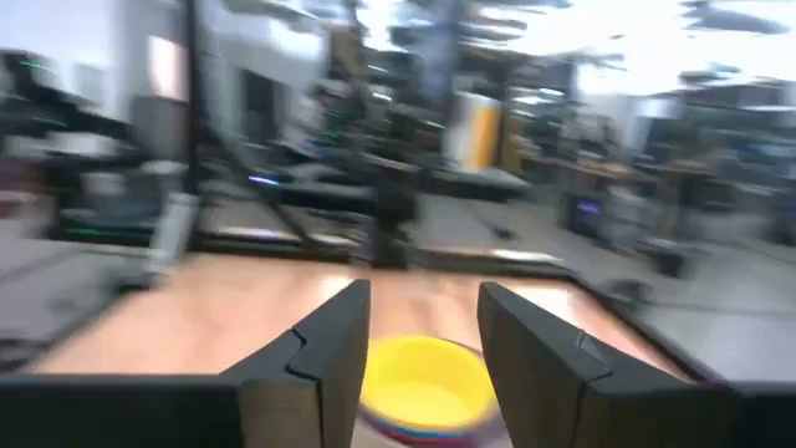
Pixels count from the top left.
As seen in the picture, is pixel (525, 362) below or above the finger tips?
Below
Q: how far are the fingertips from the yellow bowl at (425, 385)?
Approximately 28.3 centimeters
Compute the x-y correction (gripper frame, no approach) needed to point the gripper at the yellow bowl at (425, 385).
Right 1.7 centimeters / down 20.5 centimeters
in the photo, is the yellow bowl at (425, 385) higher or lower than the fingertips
Lower
